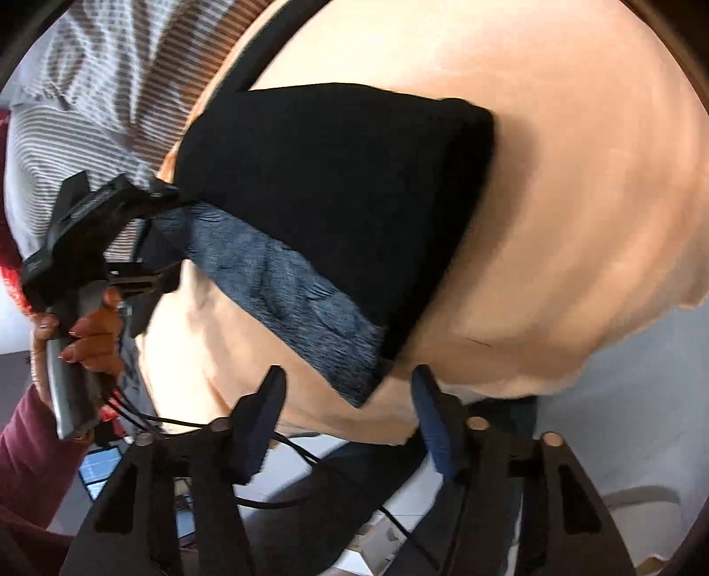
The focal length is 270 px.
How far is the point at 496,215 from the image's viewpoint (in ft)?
0.29

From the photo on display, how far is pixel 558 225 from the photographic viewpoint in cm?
7.5

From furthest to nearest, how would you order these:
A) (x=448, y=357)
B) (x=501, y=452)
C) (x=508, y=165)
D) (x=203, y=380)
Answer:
1. (x=203, y=380)
2. (x=448, y=357)
3. (x=508, y=165)
4. (x=501, y=452)

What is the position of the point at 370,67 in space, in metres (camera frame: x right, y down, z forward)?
(0.012, -0.137, 0.117)

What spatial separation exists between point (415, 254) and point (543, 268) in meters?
0.05

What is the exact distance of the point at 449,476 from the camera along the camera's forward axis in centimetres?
6.2

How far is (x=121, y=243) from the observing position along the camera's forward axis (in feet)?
1.66

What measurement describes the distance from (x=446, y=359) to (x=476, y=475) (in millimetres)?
63

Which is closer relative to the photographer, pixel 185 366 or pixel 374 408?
pixel 374 408

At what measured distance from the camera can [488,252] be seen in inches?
3.70

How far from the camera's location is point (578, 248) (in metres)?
0.07

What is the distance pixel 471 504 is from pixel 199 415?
1.284 ft

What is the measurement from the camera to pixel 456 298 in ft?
0.34

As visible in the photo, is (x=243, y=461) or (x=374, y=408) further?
(x=374, y=408)

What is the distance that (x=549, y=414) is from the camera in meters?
0.47

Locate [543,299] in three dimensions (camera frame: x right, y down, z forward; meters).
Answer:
(0.072, 0.000, 0.083)

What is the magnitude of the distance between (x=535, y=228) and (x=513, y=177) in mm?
22

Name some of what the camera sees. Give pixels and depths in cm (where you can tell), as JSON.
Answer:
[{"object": "sheet", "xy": [576, 222], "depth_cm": 7.0}, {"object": "pants", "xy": [332, 200]}, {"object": "waistband", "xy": [288, 301]}]
